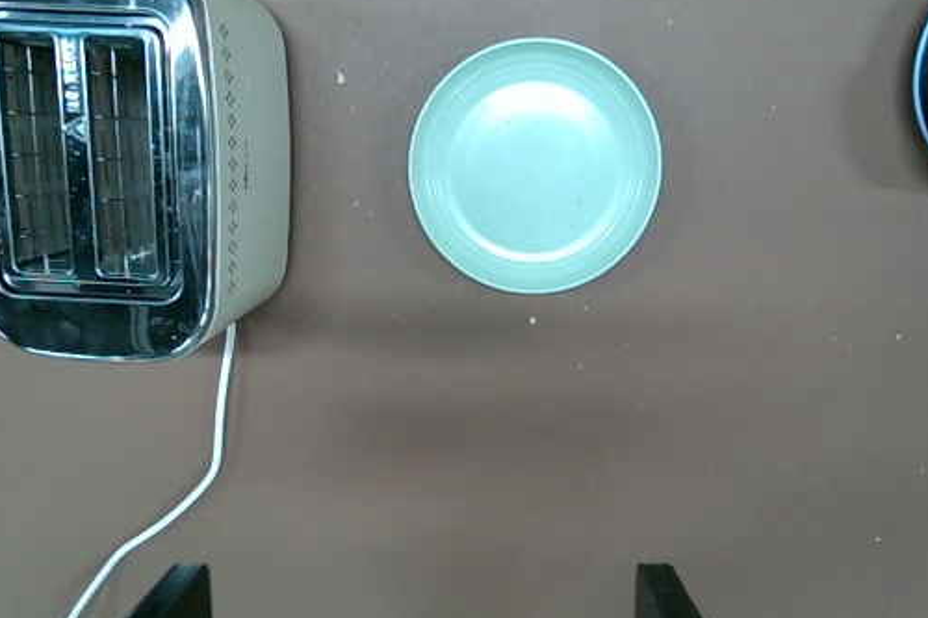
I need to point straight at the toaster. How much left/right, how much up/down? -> 20.6 centimetres left / 17.3 centimetres up
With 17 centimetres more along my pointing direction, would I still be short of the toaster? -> yep
